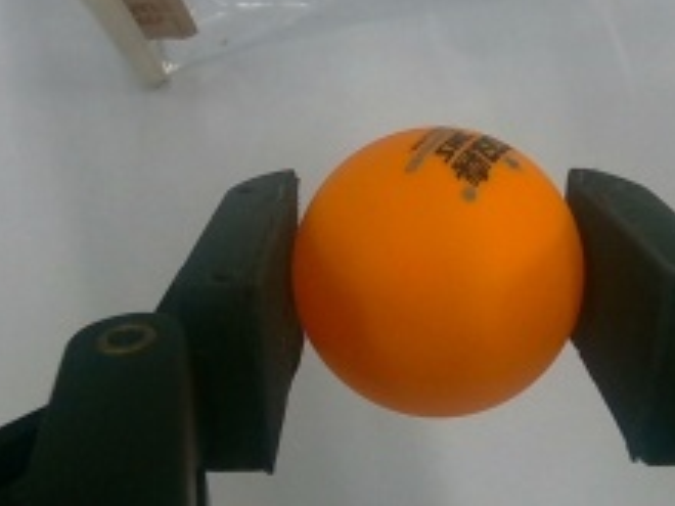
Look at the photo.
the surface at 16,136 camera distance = 264 mm
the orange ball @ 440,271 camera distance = 82 mm
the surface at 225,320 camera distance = 76 mm
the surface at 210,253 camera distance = 83 mm
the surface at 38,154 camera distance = 262 mm
